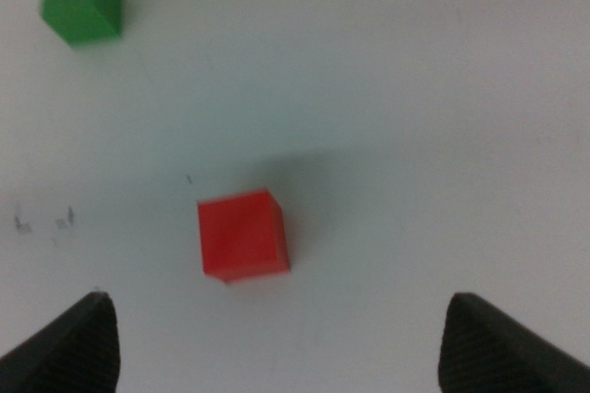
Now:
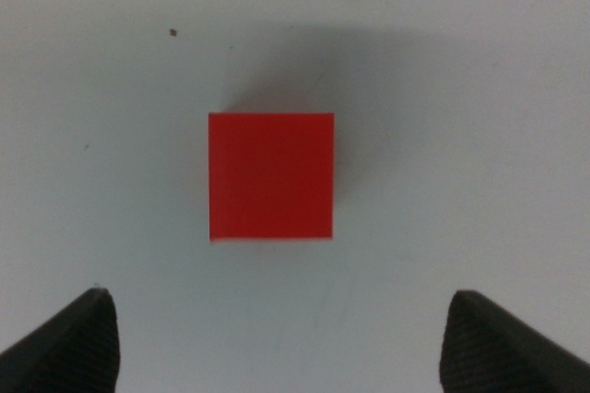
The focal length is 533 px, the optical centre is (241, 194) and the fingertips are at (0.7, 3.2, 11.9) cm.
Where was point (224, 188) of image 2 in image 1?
[208, 241]
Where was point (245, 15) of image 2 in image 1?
[228, 162]
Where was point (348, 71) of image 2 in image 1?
[292, 177]
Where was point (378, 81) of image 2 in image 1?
[313, 179]
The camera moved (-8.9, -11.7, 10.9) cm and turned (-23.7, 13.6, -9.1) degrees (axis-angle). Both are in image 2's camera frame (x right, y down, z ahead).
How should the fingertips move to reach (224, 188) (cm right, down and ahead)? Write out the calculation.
In image 1: (208, 241)
Lens distortion: small
Corrected for the turn = (208, 241) rotated by (23.7, -13.6, 9.1) degrees = (81, -7)
Shift in y = -7 − 188 = -195 px
Pixels from centre = -7 − 194 = -201 px
Depth = (focal length × move down − pixels from centre × move ahead) / shift = (533 × (-11.7) − (-201) × 10.9) / (-195) = (-6236.1 − (-2190.9)) / (-195) = -4045.2 / (-195) = 20.7 cm
Right of the camera = (x − centre x) × depth / focal length = (224 − 241) × 20.7 / 533 = -0.7 cm
Down from the camera = (y − centre y) × depth / focal length = (188 − 194) × 20.7 / 533 = -0.2 cm
Offset = (right, down, depth) − fingertips = (-0.7, -0.2, 20.7) − (0.7, 3.2, 11.9) = (-1.4, -3.4, 8.8) cm
Is that point where the fingertips would close? no
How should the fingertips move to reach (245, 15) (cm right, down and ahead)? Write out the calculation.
In image 1: (228, 162)
Lens distortion: small
Corrected for the turn = (228, 162) rotated by (23.7, -13.6, 9.1) degrees = (113, -98)
Shift in x = 113 − 245 = -132 px
Pixels from centre = 113 − 241 = -128 px
Depth = (focal length × move right − pixels from centre × move ahead) / shift = (533 × (-8.9) − (-128) × 10.9) / (-132) = (-4743.7 − (-1395.2)) / (-132) = -3348.5 / (-132) = 25.4 cm
Right of the camera = (x − centre x) × depth / focal length = (245 − 241) × 25.4 / 533 = 0.2 cm
Down from the camera = (y − centre y) × depth / focal length = (15 − 194) × 25.4 / 533 = -8.5 cm
Offset = (right, down, depth) − fingertips = (0.2, -8.5, 25.4) − (0.7, 3.2, 11.9) = (-0.5, -11.7, 13.5) cm
Is that point where the fingertips would close? no
